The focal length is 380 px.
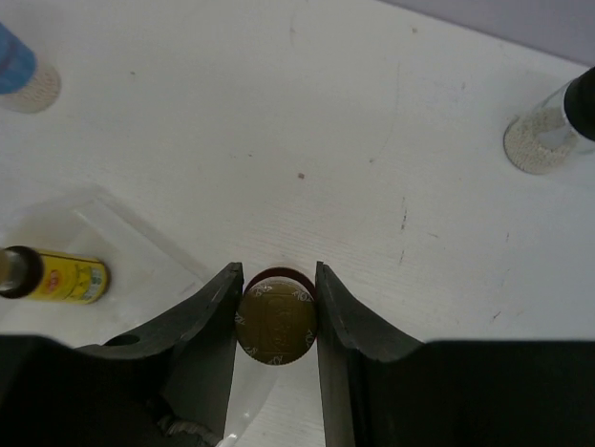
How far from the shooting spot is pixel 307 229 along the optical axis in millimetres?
370

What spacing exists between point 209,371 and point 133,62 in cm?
39.7

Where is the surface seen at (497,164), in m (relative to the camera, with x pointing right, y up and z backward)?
(0.207, 0.061, -0.387)

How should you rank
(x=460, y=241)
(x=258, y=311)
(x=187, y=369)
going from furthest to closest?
1. (x=460, y=241)
2. (x=258, y=311)
3. (x=187, y=369)

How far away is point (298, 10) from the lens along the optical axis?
0.41 m

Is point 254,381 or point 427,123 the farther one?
point 427,123

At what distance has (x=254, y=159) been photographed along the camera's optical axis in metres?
0.38

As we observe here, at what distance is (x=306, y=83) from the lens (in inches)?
15.57

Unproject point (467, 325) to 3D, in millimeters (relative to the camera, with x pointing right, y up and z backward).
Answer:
(165, -99, -360)

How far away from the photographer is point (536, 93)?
40.2 cm

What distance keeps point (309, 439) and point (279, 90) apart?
1.129 ft

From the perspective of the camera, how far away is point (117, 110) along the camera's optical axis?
385mm

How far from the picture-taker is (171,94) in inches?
15.34

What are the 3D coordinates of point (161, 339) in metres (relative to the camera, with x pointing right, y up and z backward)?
(-0.027, -0.023, -0.073)

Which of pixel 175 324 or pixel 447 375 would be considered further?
pixel 175 324

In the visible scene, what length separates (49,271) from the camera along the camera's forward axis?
26.0cm

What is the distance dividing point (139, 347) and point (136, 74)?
1.305 ft

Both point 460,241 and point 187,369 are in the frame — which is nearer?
point 187,369

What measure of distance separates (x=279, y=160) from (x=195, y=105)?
106 mm

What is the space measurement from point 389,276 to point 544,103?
211mm

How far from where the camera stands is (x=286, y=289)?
12.1cm

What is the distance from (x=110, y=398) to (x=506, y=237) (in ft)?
1.32

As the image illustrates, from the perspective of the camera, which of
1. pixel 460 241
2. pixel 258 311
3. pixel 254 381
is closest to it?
pixel 258 311
